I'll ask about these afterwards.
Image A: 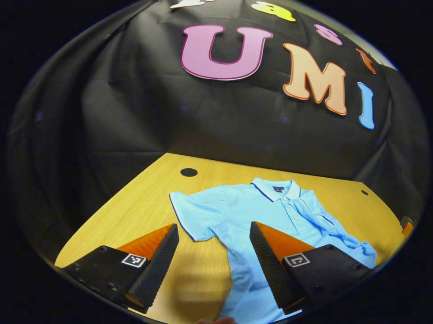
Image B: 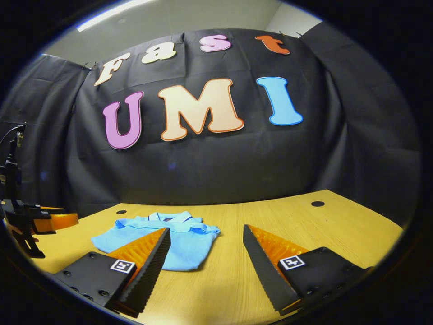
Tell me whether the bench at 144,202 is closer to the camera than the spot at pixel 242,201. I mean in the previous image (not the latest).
yes

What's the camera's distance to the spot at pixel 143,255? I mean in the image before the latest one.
7.0 cm

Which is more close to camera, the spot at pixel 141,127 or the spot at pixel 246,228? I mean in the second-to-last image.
the spot at pixel 246,228

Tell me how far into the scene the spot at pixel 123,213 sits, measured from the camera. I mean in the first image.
22.0 cm

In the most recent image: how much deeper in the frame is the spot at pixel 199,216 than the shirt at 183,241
18.6 cm

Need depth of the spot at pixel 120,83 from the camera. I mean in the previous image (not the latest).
37.6 cm

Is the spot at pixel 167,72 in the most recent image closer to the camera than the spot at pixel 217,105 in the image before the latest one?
no

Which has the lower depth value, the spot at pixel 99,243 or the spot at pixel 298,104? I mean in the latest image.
the spot at pixel 99,243

